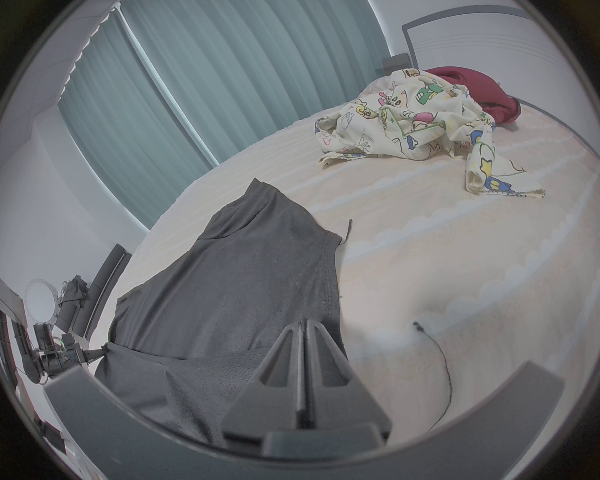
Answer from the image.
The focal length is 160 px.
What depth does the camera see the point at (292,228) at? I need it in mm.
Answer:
Approx. 171 mm
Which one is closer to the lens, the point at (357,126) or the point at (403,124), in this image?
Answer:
The point at (403,124)
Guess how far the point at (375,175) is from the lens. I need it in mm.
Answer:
Approx. 195 mm
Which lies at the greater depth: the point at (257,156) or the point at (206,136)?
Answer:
The point at (206,136)
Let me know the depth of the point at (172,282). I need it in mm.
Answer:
Approx. 214 mm
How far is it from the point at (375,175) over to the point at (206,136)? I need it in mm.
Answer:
Approx. 1587 mm
